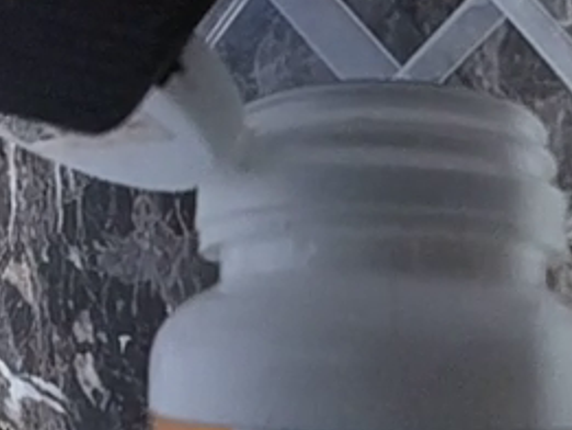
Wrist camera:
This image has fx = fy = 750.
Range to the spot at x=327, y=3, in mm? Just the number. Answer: 131
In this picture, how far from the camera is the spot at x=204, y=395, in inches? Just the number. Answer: 2.4
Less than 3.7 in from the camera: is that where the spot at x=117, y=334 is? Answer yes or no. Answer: No.
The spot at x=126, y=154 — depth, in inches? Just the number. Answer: 2.6
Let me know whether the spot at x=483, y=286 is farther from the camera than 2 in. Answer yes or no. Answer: Yes.
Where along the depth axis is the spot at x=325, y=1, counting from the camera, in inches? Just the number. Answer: 5.2
